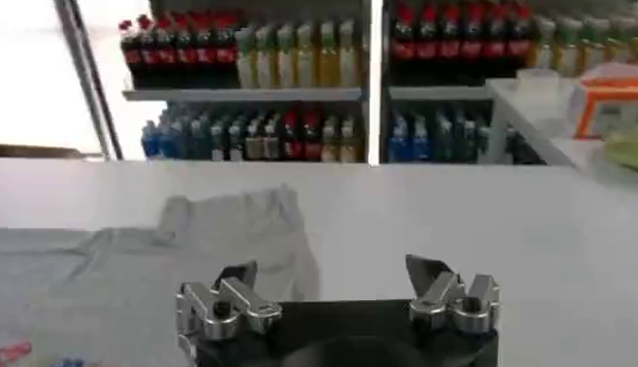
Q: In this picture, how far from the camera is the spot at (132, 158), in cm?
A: 232.5 cm
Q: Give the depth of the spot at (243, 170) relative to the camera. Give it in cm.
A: 61.7 cm
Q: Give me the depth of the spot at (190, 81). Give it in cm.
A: 140.2 cm
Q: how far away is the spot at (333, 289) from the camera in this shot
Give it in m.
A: 0.373 m
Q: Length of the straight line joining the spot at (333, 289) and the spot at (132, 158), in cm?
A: 227.8 cm
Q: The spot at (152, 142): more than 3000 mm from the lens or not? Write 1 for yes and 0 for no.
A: 0
